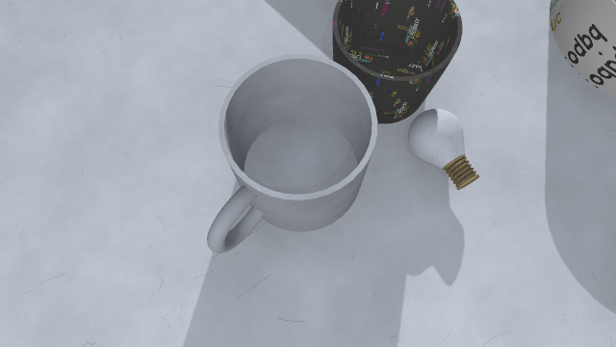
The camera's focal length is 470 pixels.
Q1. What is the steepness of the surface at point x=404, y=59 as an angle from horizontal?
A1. 0 deg

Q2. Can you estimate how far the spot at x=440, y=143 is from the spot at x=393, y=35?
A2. 3.8 inches

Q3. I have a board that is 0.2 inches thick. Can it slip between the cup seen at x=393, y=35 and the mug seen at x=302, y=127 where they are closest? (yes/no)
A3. yes

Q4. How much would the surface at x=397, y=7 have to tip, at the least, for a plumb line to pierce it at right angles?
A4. 86 deg

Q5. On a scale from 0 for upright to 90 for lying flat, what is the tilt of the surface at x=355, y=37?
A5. 4 deg

